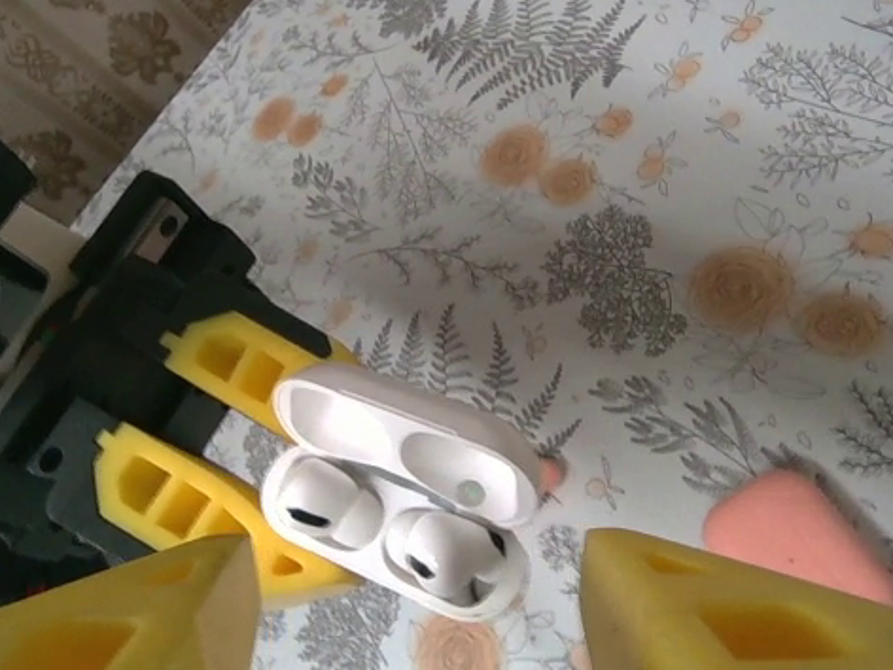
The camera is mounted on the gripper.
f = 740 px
Q: If this photo were rotated 90 degrees counterclockwise, would the pink case at (776, 525) end up nearer the top or bottom?
A: top
Q: If this image were projected onto a see-through screen, is the pink case at (776, 525) on the left or right for viewers behind the screen?
A: left
